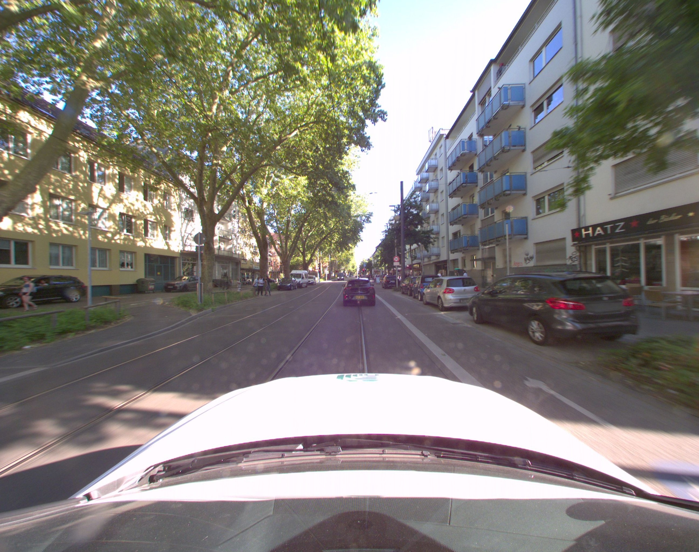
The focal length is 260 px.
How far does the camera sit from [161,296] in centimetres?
2246

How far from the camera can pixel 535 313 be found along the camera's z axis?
601 centimetres

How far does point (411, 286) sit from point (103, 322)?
649 inches

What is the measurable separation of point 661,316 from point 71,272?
32.1 meters

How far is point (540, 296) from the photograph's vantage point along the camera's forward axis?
225 inches

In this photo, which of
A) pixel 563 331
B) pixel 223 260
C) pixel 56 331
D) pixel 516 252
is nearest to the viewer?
pixel 563 331

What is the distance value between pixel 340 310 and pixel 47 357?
8560mm

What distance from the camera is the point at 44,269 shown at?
17719 mm

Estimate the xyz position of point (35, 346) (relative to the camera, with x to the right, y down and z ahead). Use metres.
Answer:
(-7.98, 1.78, 6.55)

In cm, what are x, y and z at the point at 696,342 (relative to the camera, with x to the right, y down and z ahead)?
(495, 97, 379)

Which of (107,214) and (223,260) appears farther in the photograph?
(223,260)

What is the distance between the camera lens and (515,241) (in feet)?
57.7

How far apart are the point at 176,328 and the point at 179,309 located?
508 cm

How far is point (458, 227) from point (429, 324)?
21723 millimetres

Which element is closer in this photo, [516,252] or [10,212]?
[10,212]

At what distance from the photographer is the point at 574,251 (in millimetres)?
12821

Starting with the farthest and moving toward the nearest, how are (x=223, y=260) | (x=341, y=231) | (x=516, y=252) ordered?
(x=341, y=231)
(x=223, y=260)
(x=516, y=252)

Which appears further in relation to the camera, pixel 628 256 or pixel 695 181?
pixel 628 256

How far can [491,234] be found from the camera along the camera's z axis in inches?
714

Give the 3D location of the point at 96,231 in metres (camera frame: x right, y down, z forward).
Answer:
(-21.01, -3.48, 21.34)

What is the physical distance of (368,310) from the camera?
11804 mm

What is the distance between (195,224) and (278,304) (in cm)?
2691

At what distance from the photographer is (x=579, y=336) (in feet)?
16.7
